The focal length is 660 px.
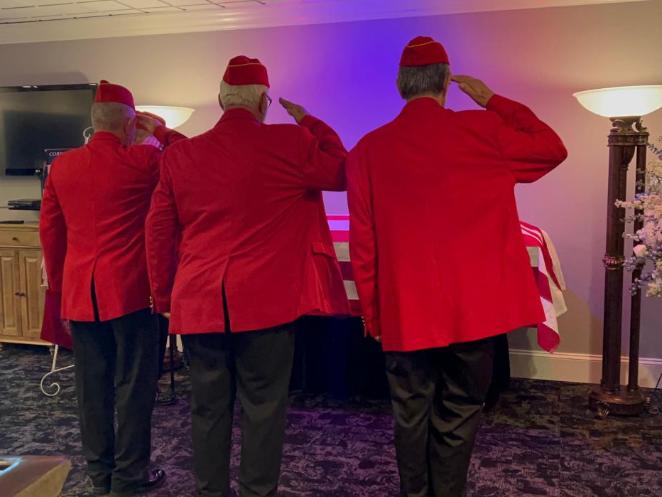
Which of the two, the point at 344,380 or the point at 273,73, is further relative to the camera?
the point at 273,73

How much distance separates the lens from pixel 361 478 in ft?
8.80

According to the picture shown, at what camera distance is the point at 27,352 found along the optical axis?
15.5 ft

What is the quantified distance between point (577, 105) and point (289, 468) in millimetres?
2632

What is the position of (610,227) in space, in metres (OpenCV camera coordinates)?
(1.43, -0.11, 3.41)

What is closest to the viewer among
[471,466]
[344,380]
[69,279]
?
[69,279]

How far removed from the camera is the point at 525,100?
156 inches

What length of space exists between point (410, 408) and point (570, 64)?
8.74 ft

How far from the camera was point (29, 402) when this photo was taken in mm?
3623

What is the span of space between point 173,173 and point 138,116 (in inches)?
25.7

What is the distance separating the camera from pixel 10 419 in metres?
3.36

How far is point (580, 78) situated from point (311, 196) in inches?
94.7

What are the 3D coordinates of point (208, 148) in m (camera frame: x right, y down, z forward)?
(-0.38, -0.31, 2.04)

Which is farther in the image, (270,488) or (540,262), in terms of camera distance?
(540,262)

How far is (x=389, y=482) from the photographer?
8.71 ft

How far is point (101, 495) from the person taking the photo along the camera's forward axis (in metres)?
2.51

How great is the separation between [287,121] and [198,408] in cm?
269

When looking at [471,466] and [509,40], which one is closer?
[471,466]

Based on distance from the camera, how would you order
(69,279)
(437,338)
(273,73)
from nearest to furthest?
(437,338) < (69,279) < (273,73)

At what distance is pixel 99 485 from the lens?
8.17 ft

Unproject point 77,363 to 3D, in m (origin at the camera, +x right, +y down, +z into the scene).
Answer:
(-0.95, 0.43, 2.46)

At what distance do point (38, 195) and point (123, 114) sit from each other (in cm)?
316

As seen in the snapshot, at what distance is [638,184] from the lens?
278cm
